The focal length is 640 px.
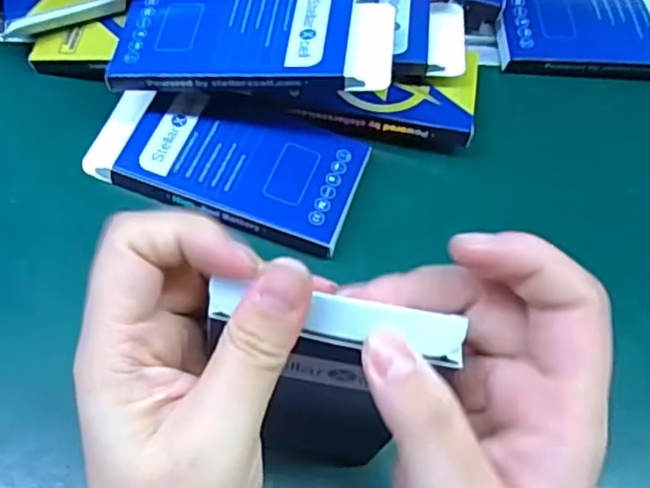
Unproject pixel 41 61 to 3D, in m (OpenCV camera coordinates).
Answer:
(-0.180, -0.116, 0.390)

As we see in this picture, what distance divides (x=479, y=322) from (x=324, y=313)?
49 millimetres

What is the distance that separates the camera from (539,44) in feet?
1.48

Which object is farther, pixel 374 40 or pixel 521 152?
pixel 521 152

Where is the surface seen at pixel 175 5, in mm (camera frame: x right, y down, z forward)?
(-91, -143, 381)

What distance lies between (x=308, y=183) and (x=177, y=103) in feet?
0.31

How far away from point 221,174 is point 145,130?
0.06 m

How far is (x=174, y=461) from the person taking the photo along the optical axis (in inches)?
6.50

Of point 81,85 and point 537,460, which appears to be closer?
point 537,460

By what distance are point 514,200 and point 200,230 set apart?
28.2cm

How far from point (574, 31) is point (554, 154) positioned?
3.56 inches

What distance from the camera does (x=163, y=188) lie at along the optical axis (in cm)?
35.7

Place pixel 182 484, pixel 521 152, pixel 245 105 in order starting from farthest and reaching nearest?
pixel 521 152 > pixel 245 105 > pixel 182 484

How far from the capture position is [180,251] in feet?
0.59

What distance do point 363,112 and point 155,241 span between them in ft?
0.82

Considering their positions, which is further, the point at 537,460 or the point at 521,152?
the point at 521,152

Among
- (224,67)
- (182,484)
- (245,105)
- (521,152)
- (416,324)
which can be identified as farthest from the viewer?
(521,152)

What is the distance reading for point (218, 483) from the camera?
167mm

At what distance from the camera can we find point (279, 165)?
372mm

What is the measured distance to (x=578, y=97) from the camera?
1.500ft

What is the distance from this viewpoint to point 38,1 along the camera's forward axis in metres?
0.39

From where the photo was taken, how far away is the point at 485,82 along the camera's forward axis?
0.45m

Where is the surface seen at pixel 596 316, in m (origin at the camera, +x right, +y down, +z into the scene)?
(0.073, 0.020, 0.186)
